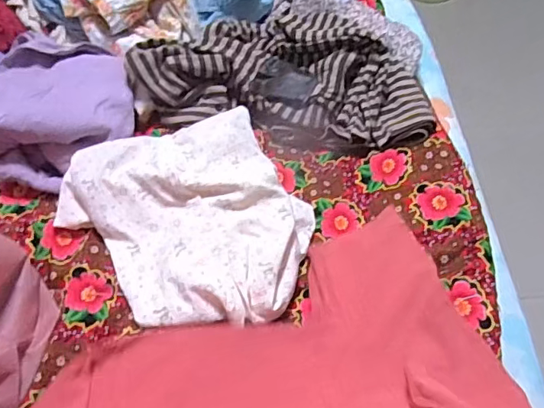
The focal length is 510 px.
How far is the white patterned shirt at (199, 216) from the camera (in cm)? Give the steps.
Opposite edges: (53, 221), (315, 219)
Real size ≈ 34.3 cm
Apparent size = √((315 − 53)² + (221 − 219)²) = 262 px
Distance from the camera = focal length × real size ÷ apparent size = 510 × 34.3 ÷ 262 = 66.8 cm
